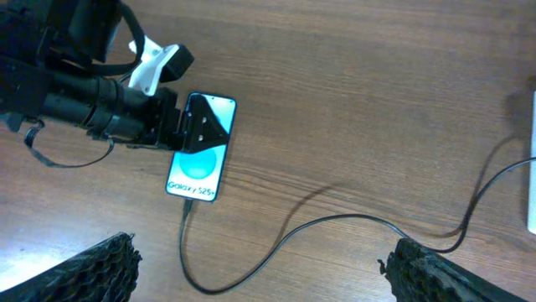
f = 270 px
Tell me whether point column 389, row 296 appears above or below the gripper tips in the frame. below
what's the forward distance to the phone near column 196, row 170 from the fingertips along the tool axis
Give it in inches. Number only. 11.0
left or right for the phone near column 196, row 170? left
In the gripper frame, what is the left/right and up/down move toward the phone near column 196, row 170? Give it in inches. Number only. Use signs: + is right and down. [-4.1, 4.8]
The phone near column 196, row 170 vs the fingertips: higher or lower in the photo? higher
